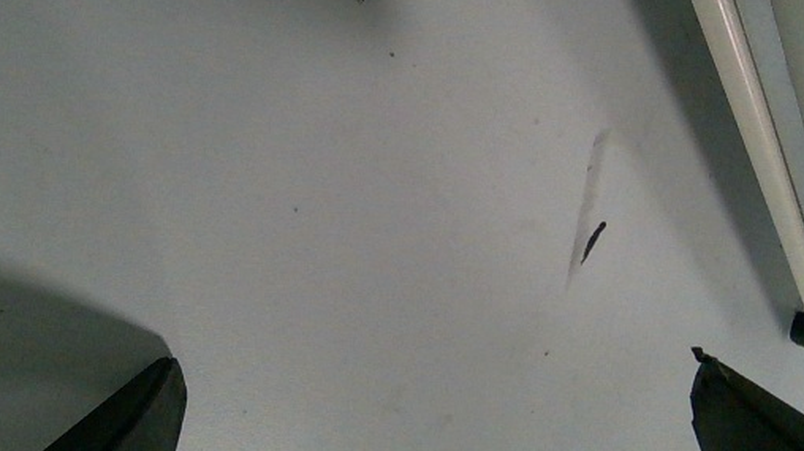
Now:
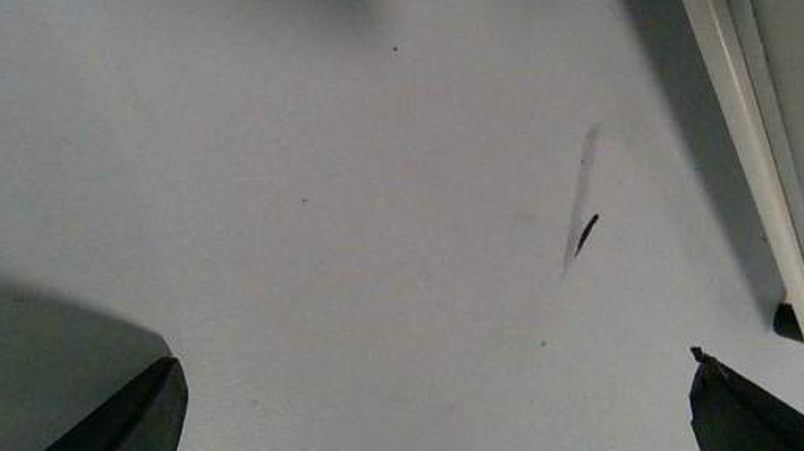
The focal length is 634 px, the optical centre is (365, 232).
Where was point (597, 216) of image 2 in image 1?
[604, 223]
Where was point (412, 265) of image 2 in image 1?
[410, 273]
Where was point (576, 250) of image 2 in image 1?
[582, 258]
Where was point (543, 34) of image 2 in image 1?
[549, 38]
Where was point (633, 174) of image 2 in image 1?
[643, 181]
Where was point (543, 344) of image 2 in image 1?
[547, 353]
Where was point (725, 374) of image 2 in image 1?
on the gripper
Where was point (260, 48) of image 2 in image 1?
[253, 53]
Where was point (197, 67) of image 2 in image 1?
[187, 73]
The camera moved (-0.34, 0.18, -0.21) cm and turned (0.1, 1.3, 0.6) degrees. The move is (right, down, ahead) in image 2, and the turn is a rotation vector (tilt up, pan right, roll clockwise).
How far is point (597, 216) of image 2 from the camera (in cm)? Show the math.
In image 1: (604, 223)
Lens distortion: small
Corrected for the turn = (604, 223) rotated by (-0.1, -1.3, -0.6) degrees = (588, 222)
Disparity in x = 588 - 597 = -9 px, too small to triangulate
Depth ~ 18.0 cm
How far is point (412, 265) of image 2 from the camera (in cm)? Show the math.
In image 1: (410, 273)
Lens distortion: small
Corrected for the turn = (410, 273) rotated by (-0.1, -1.3, -0.6) degrees = (396, 274)
Disparity in x = 396 - 412 = -16 px
Pixels from centre = 396 - 365 = 31 px
Depth = (focal length * move right - pixels from centre * move ahead) / disparity = (634 * (-0.34) - 31 * (-0.21)) / (-16) = (-215.56 - (-6.51)) / (-16) = -209.05 / (-16) = 13.1 cm
